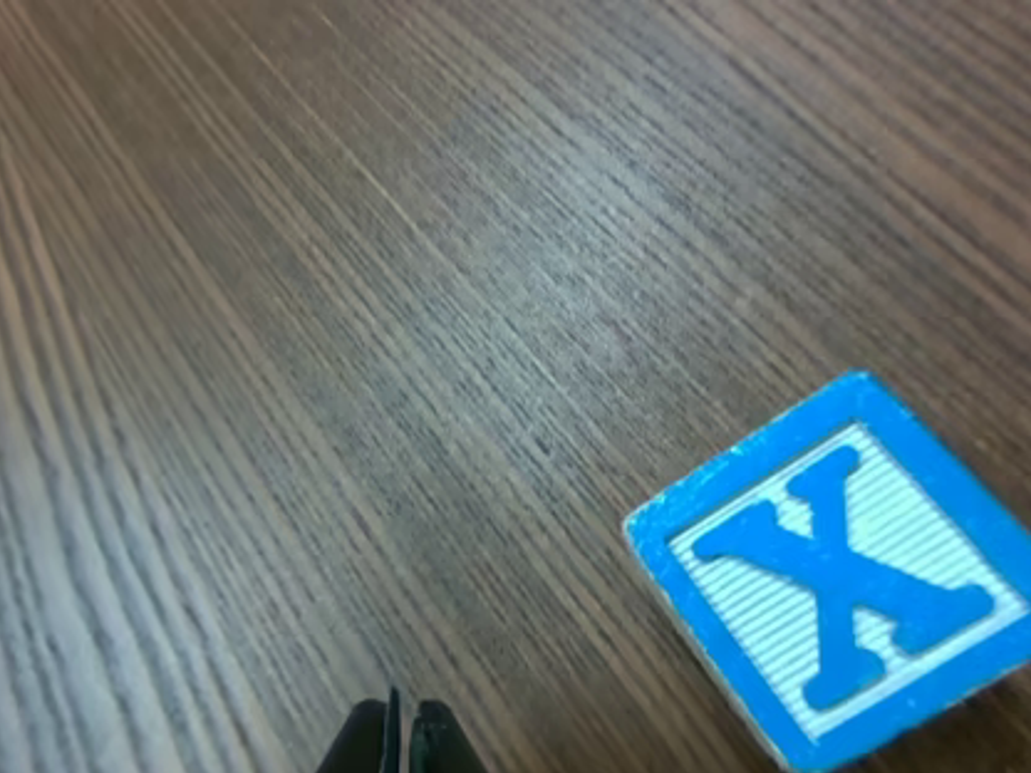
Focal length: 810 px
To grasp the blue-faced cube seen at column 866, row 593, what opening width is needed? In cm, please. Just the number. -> 3.0
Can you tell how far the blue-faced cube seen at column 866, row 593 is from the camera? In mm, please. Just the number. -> 75
